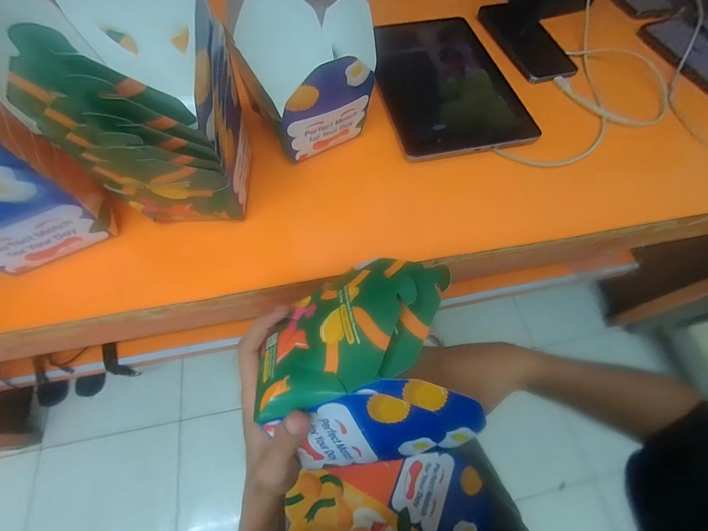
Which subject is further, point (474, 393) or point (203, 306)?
point (203, 306)

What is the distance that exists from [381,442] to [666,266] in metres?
1.093

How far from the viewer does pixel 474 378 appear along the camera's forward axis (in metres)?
0.225

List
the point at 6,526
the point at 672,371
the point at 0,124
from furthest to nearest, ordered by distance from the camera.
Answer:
1. the point at 672,371
2. the point at 6,526
3. the point at 0,124

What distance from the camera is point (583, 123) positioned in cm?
41.1

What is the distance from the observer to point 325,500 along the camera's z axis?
0.405 meters

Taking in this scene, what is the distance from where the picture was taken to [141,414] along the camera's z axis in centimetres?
96.0

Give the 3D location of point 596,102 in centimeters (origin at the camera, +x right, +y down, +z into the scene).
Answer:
(31.2, -21.0, 41.7)

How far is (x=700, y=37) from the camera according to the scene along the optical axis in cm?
45.1

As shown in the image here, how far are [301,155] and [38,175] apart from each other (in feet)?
0.689

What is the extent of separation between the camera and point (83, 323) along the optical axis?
290 millimetres

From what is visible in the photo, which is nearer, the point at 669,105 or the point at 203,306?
the point at 203,306

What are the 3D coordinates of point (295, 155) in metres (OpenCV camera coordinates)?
(-0.062, -0.116, 0.343)

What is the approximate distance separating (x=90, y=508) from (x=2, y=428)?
325 millimetres

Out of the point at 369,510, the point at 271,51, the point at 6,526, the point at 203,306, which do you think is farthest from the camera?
the point at 6,526

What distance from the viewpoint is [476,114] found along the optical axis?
377 millimetres

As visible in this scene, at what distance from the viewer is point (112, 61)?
250 mm

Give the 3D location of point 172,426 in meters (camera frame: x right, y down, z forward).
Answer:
(-0.525, 0.468, 0.946)

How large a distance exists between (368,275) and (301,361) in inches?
3.00

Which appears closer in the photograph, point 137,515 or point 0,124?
point 0,124

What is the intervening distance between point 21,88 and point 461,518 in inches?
21.62

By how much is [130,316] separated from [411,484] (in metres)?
0.379

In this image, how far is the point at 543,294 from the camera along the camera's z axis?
3.511ft
